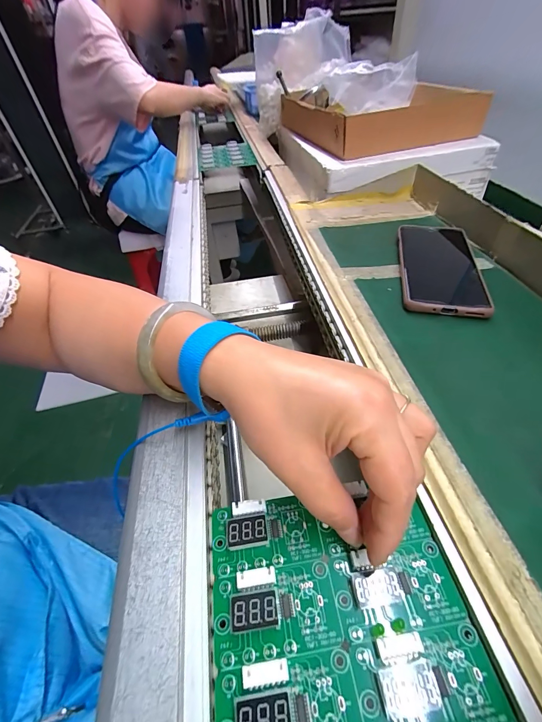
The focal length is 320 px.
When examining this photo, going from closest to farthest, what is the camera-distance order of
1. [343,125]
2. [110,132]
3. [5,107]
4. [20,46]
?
[343,125]
[110,132]
[20,46]
[5,107]

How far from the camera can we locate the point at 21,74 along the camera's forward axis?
1.528 metres

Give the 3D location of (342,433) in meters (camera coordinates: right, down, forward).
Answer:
(0.032, 0.032, 0.143)

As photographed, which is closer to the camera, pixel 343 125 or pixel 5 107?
pixel 343 125

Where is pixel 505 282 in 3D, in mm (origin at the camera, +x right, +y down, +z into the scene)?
(246, -83, 339)

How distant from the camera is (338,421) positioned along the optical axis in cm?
14.2

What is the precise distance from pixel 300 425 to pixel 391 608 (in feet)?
0.350

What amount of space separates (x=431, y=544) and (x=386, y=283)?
0.243 meters

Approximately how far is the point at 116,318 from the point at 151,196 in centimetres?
109.9

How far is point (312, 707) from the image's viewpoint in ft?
0.458

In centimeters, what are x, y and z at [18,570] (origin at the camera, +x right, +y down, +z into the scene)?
(-21.7, 18.1, 27.8)

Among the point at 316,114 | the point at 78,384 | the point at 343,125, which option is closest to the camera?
the point at 343,125

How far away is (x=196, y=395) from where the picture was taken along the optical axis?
0.185m

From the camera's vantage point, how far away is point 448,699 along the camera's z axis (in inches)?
5.48

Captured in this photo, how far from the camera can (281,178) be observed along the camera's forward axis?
1.924 feet

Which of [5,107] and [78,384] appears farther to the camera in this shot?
[5,107]

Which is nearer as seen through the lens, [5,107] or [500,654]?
[500,654]

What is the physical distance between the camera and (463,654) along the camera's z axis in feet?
0.487

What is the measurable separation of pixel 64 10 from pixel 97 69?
177 millimetres

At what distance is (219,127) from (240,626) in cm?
164.8

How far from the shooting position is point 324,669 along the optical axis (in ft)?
0.483

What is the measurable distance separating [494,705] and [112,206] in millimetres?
1402

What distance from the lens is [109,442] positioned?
3.750 ft
